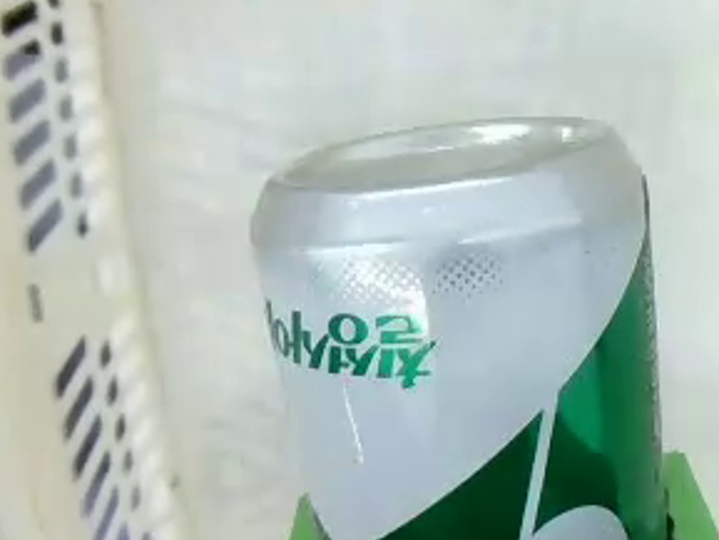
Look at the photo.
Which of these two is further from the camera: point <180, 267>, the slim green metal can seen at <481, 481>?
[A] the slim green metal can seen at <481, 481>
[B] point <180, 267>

B

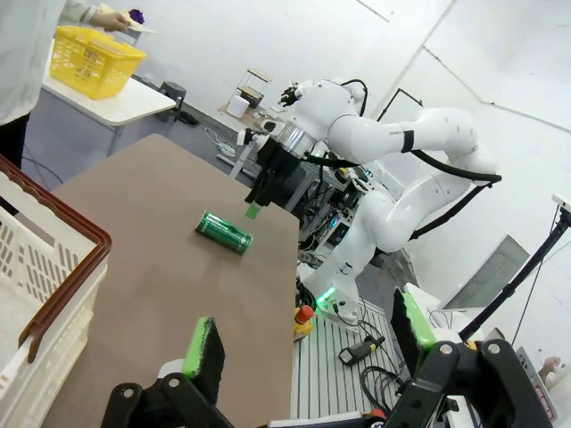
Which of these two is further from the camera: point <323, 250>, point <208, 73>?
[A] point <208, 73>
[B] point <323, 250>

A

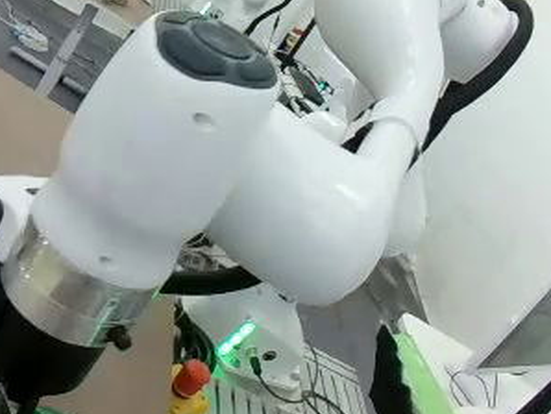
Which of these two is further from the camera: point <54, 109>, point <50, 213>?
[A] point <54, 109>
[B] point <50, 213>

A

